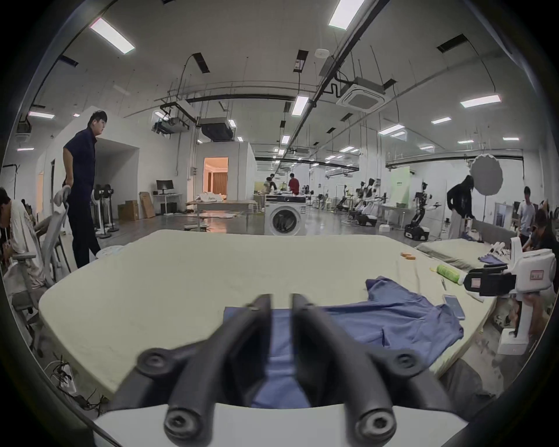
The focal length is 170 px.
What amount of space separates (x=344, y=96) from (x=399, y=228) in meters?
4.404

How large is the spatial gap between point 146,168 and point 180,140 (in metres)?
2.178

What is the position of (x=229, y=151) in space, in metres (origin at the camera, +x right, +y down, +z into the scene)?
(-2.216, -3.174, 6.588)

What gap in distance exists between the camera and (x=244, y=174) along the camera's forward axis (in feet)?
22.565

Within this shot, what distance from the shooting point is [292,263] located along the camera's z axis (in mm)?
763

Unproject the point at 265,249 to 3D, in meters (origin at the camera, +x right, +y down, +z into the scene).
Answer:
(-0.084, 0.146, 0.934)

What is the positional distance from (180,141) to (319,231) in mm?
6491

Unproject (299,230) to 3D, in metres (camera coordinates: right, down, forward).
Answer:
(0.291, 0.106, 2.437)

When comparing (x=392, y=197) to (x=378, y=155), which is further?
(x=378, y=155)

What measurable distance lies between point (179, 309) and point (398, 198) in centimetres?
624.5

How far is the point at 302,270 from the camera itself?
68.8 cm

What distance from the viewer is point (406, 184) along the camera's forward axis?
4.278 meters

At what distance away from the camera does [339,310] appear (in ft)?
1.391

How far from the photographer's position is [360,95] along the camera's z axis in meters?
2.698

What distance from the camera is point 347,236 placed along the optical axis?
1.276 metres

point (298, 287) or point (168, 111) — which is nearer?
point (298, 287)

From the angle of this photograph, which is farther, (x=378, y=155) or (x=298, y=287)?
(x=378, y=155)

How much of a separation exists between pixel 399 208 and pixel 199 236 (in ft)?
18.056

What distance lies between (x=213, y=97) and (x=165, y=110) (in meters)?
2.326

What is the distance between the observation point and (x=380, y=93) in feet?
7.885

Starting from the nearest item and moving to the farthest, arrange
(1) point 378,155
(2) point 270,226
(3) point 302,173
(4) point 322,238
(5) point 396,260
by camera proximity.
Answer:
(5) point 396,260
(4) point 322,238
(2) point 270,226
(1) point 378,155
(3) point 302,173

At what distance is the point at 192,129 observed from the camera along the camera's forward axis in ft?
18.335

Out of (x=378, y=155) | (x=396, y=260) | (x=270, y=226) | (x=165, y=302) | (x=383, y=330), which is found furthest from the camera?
(x=378, y=155)
